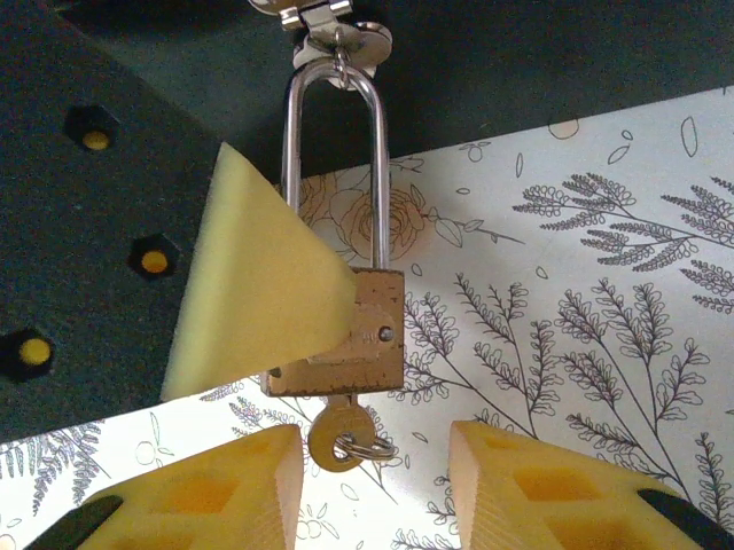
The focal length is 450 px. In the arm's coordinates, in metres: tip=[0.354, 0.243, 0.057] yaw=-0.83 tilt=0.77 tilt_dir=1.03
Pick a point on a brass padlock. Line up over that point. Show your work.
Brass padlock: pixel (356, 332)
Going straight down, the gripper lands at: (381, 443)
Gap right in the image: about -0.001 m
Gap up in the image: about 0.023 m
Image right, in the arm's axes = (cos(yaw), sin(yaw)) = (cos(-0.83), sin(-0.83)) = (0.675, -0.738)
Image up, in the arm's axes = (-sin(yaw), cos(yaw)) = (0.738, 0.675)
Move = gap right * image right + gap up * image up = -0.001 * (0.675, -0.738) + 0.023 * (0.738, 0.675) = (0.016, 0.016) m
New position = tip + move = (0.354, 0.243) + (0.016, 0.016) = (0.370, 0.259) m
Length of the move = sqrt(0.016^2 + 0.016^2) = 0.023 m
Lined up to begin with (within 0.02 m)? 0.023 >= 0.02, so no
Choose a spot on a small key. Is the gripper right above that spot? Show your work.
Small key: pixel (341, 435)
Going straight down, the gripper lands at: (381, 443)
Gap right in the image: about -0.007 m
Gap up in the image: about 0.003 m
Image right, in the arm's axes = (cos(yaw), sin(yaw)) = (cos(-0.83), sin(-0.83)) = (0.675, -0.738)
Image up, in the arm's axes = (-sin(yaw), cos(yaw)) = (0.738, 0.675)
Move = gap right * image right + gap up * image up = -0.007 * (0.675, -0.738) + 0.003 * (0.738, 0.675) = (-0.003, 0.007) m
New position = tip + move = (0.354, 0.243) + (-0.003, 0.007) = (0.351, 0.250) m
Length of the move = sqrt((-0.003)^2 + 0.007^2) = 0.008 m
Lined up (within 0.02 m)? 0.008 < 0.02, so yes
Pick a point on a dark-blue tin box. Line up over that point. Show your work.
Dark-blue tin box: pixel (505, 69)
Going straight down, the gripper lands at: (381, 443)
Gap right in the image: about 0.035 m
Gap up in the image: about 0.090 m
Image right, in the arm's axes = (cos(yaw), sin(yaw)) = (cos(-0.83), sin(-0.83)) = (0.675, -0.738)
Image up, in the arm's axes = (-sin(yaw), cos(yaw)) = (0.738, 0.675)
Move = gap right * image right + gap up * image up = 0.035 * (0.675, -0.738) + 0.090 * (0.738, 0.675) = (0.090, 0.035) m
New position = tip + move = (0.354, 0.243) + (0.090, 0.035) = (0.444, 0.278) m
Length of the move = sqrt(0.090^2 + 0.035^2) = 0.097 m
Lined up to begin with (within 0.02 m)? 0.097 >= 0.02, so no
